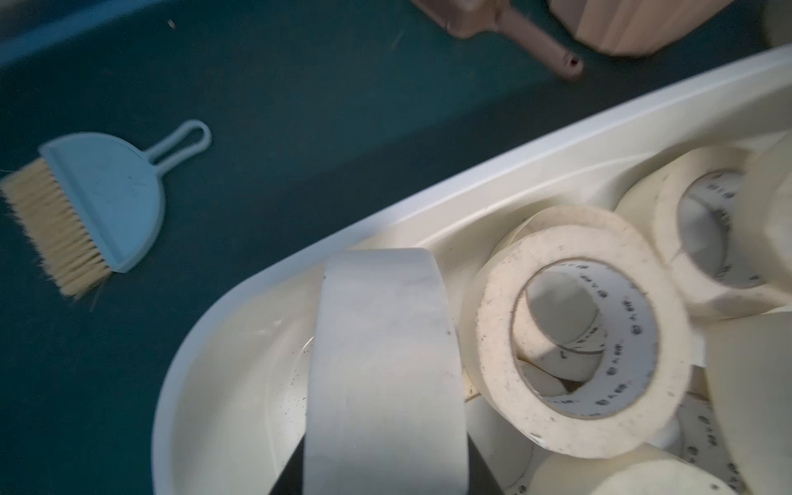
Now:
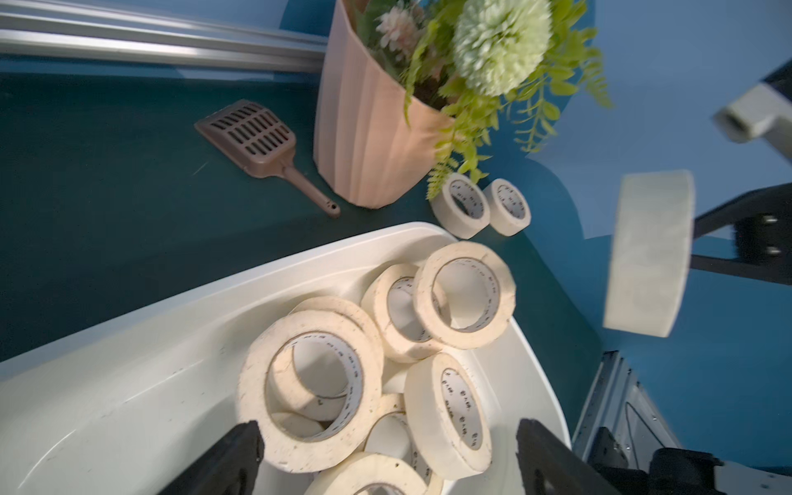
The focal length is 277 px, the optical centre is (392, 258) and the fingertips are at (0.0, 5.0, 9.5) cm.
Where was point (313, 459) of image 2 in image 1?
[577, 441]
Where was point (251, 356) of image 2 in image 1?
[491, 286]
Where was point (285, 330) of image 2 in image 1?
[536, 253]
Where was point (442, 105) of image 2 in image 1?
out of view
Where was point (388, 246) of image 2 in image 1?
[687, 115]
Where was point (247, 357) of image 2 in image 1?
[485, 288]
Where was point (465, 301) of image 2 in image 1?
out of view
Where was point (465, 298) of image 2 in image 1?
out of view
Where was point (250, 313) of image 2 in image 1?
[466, 229]
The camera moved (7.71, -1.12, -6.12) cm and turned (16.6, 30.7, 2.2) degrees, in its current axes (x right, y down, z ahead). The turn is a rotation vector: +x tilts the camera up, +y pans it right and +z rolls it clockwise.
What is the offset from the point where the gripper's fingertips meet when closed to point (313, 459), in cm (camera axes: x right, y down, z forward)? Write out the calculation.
In image 1: (577, 441)
Lens distortion: small
With the camera's turn undone = (577, 441) rotated by (-16.6, -30.7, -2.2) degrees = (434, 522)
Disparity in x = 434 - 313 = 121 px
Pixels from centre = 434 - 392 = 42 px
Depth = (focal length * move right - pixels from centre * move ahead) / disparity = (277 * 7.71 - 42 * (-6.12)) / 121 = (2135.67 - (-257.04)) / 121 = 2392.71 / 121 = 19.8 cm
Right of the camera: about -5.6 cm
Down from the camera: about 13.4 cm
From the fingertips = (right, down, depth) - fingertips = (-5.6, 13.4, 19.8) - (0.0, 5.0, 9.5) = (-5.6, 8.4, 10.3) cm
Between the fingers? no
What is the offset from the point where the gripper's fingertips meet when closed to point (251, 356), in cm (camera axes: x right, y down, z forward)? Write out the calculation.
In image 1: (491, 286)
Lens distortion: small
With the camera's turn undone = (491, 286) rotated by (-16.6, -30.7, -2.2) degrees = (341, 370)
Disparity in x = 341 - 251 = 90 px
Pixels from centre = 341 - 392 = -51 px
Depth = (focal length * move right - pixels from centre * move ahead) / disparity = (277 * 7.71 - (-51) * (-6.12)) / 90 = (2135.67 - 312.12) / 90 = 1823.55 / 90 = 20.3 cm
Right of the camera: about -10.3 cm
Down from the camera: about 6.7 cm
From the fingertips = (right, down, depth) - fingertips = (-10.3, 6.7, 20.3) - (0.0, 5.0, 9.5) = (-10.3, 1.7, 10.8) cm
Between the fingers? no
